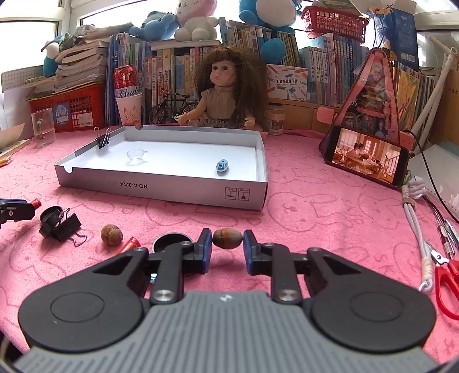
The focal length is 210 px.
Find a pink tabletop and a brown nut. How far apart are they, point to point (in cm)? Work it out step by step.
Pink tabletop: pixel (315, 229), depth ≈ 20.9 cm
Brown nut: pixel (227, 238), depth ≈ 14.3 cm
Difference in the image plane ≈ 9.4 cm
Depth difference = 20.9 − 14.3 = 6.6 cm
Distance = √(difference in the image plane² + depth difference²) = √(9.4² + 6.6²) = 11.5 cm
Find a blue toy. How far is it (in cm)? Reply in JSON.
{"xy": [222, 166], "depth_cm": 31.0}
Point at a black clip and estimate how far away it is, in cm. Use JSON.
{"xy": [61, 225], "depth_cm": 16.2}
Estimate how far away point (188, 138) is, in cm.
43.5
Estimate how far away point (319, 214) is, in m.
0.234
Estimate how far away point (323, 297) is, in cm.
5.2
